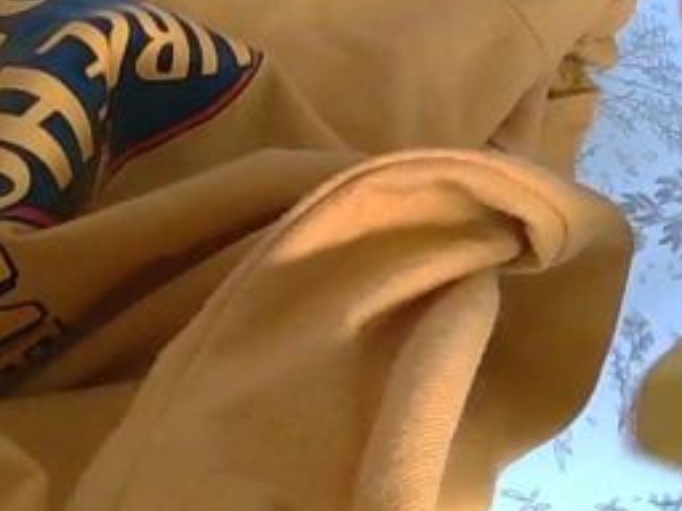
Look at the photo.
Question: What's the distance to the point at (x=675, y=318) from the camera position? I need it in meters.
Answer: Estimated at 0.435m.

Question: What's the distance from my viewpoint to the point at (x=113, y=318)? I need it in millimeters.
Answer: Roughly 227mm.

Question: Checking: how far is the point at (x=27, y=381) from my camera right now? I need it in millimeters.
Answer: Maybe 229mm.

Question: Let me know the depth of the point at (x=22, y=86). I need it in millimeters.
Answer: It's 224mm away.

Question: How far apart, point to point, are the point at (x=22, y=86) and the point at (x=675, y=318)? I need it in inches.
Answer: It comes to 11.9in.

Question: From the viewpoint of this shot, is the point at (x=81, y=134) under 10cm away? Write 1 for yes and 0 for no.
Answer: 0

